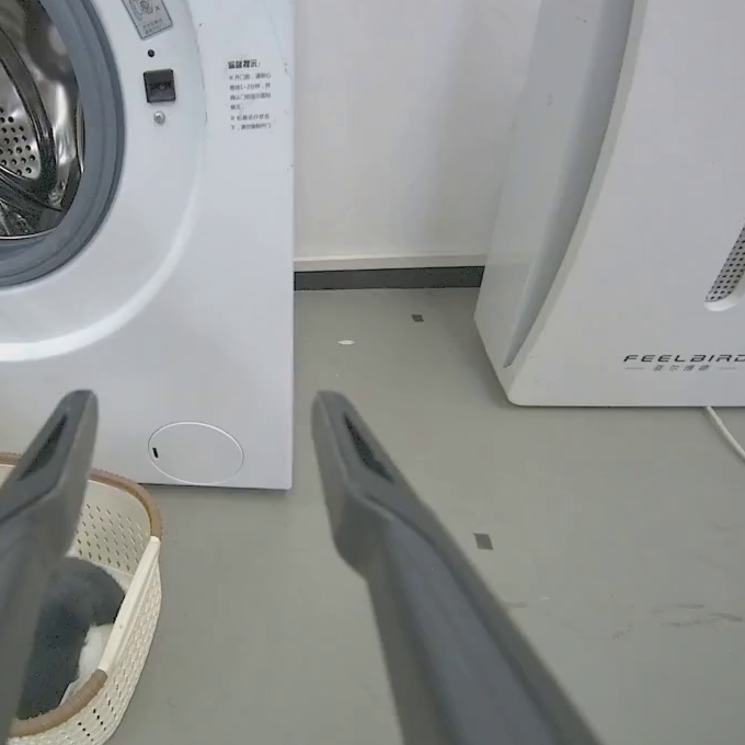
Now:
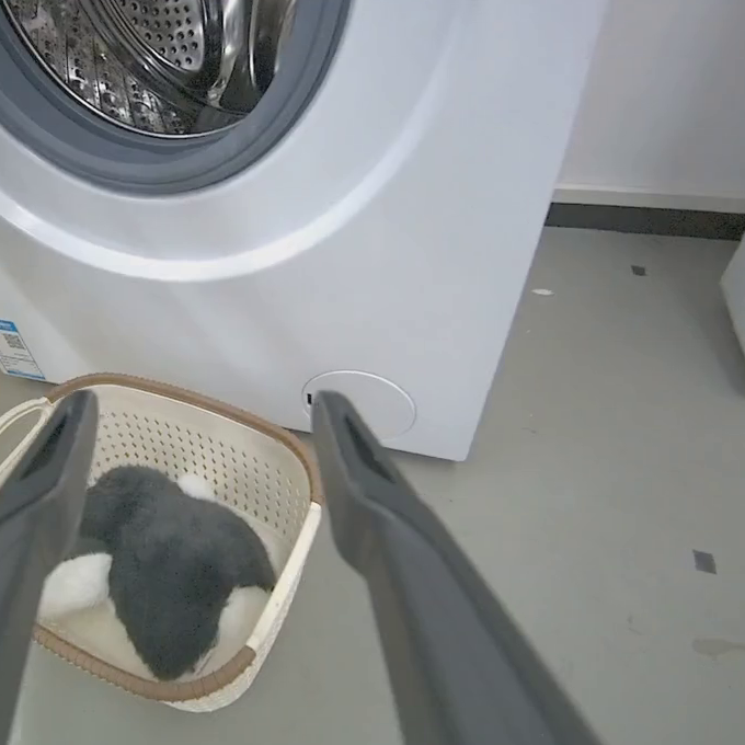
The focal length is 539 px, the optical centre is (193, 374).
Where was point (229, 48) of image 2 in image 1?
[63, 159]
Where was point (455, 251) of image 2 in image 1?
[238, 315]
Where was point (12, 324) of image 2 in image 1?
out of view
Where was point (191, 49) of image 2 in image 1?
[29, 161]
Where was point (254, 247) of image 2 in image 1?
[86, 324]
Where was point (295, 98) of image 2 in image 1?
[98, 201]
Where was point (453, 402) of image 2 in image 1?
[269, 437]
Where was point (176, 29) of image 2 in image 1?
[15, 144]
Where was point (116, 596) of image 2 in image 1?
out of view
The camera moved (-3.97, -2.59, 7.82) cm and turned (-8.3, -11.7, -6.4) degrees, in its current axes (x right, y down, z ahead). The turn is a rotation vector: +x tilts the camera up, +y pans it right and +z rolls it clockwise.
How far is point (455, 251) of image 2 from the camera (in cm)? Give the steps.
In image 1: (238, 315)
Lens distortion: small
Without the rotation = (238, 315) rotated by (8.3, 11.7, 6.4) degrees = (367, 242)
Parallax in x = 367 - 455 = -88 px
Pixels from centre = 367 - 193 = 174 px
Depth = (focal length * move right - pixels from centre * move ahead) / parallax = (539 * (-3.97) - 174 * 7.82) / (-88) = (-2139.83 - 1360.68) / (-88) = -3500.51 / (-88) = 39.8 cm
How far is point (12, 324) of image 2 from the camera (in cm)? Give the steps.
In image 1: out of view, so can't triangulate
Depth: about 67.4 cm
